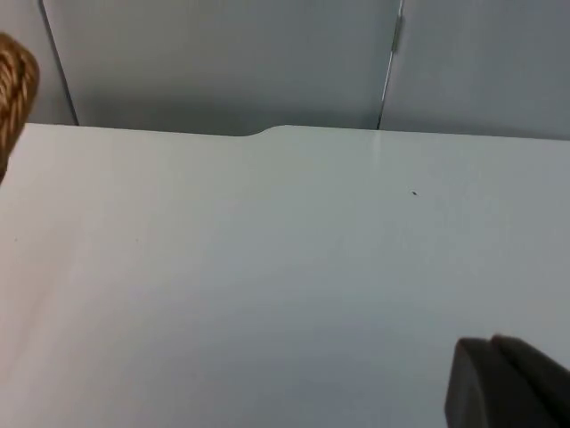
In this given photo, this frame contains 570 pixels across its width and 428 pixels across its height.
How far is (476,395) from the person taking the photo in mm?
102

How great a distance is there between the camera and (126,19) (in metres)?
0.643

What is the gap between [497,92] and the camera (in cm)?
66.1

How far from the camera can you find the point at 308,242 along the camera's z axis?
542mm

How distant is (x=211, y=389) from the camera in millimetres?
428

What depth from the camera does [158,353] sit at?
0.449 metres

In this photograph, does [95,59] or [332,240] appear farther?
[95,59]

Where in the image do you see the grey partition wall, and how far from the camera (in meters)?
(223, 61), 0.669 meters

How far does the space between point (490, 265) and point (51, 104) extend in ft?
1.928

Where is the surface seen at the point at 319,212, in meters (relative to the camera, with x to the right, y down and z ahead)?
(0.037, -0.018, 0.574)

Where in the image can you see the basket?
(13,89)

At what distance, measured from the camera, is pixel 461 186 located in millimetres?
607

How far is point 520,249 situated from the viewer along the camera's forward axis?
1.772 feet

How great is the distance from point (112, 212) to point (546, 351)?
1.406 feet

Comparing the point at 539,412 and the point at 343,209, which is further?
the point at 343,209

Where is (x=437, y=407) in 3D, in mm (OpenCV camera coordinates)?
(118, 137, 421)

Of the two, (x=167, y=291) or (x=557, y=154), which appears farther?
(x=557, y=154)

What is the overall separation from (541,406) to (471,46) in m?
0.607

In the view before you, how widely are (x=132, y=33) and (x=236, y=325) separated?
393 mm
